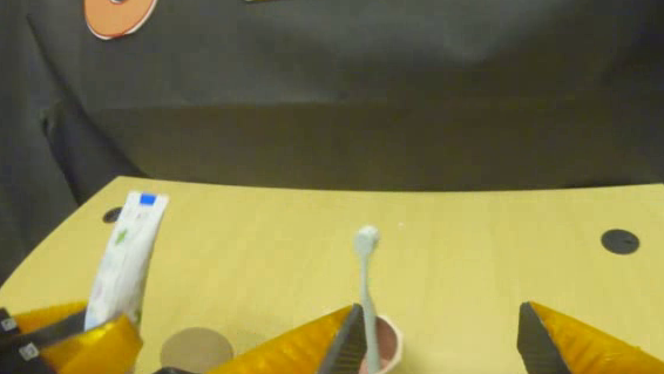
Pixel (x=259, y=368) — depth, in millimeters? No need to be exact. roughly 103 mm
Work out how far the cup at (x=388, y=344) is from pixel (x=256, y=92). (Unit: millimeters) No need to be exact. roughly 415 mm
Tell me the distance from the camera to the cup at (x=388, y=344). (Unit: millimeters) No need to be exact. roughly 236 mm
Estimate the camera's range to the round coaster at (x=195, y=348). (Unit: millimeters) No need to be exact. roughly 347 mm
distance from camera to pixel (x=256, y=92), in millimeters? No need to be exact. roughly 522 mm
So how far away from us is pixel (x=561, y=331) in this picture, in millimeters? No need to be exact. roughly 102 mm
